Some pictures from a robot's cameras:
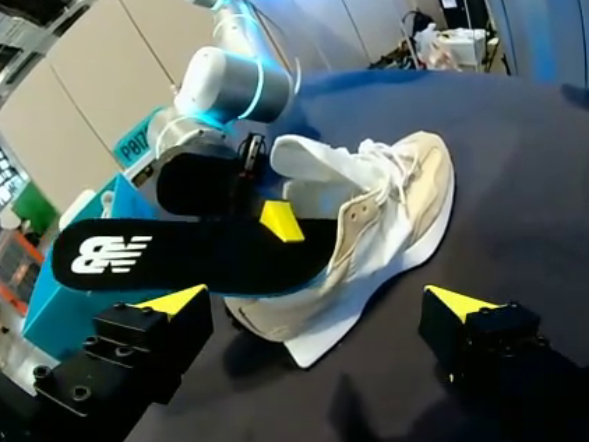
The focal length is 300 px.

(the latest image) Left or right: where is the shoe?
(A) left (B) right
B
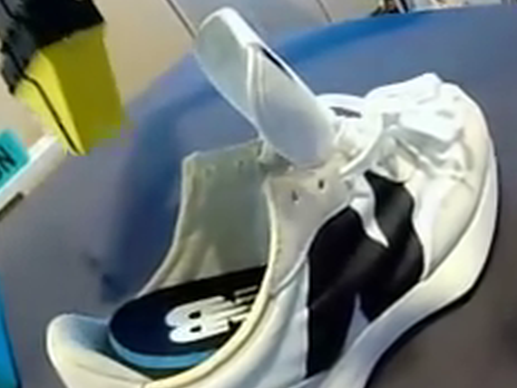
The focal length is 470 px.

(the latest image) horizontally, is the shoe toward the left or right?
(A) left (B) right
B
